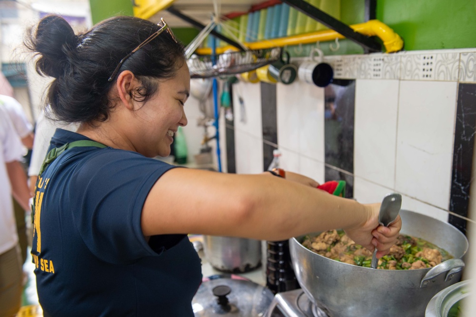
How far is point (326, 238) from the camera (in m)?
1.113
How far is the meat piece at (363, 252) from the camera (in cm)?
104.5
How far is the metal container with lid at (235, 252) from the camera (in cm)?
176.7
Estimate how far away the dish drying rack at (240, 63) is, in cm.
157.4
